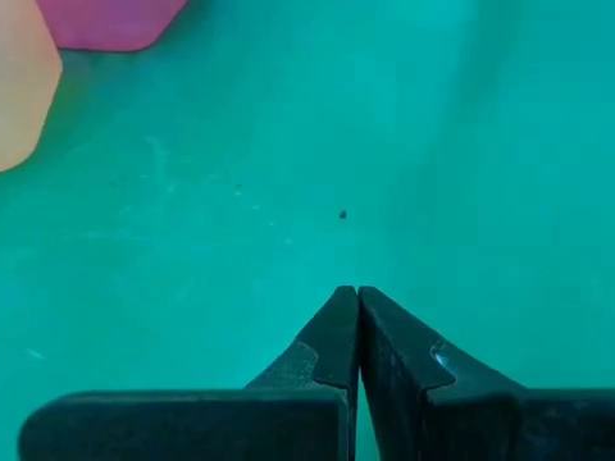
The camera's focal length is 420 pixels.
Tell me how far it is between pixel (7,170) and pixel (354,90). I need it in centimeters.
19.2 centimeters
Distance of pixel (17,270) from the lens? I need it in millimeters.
180 millimeters
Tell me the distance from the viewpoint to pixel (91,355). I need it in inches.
6.0 inches
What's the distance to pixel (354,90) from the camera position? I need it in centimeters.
23.8 centimeters
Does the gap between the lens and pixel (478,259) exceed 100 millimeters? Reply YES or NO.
YES
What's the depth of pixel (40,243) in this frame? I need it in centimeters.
18.9 centimeters
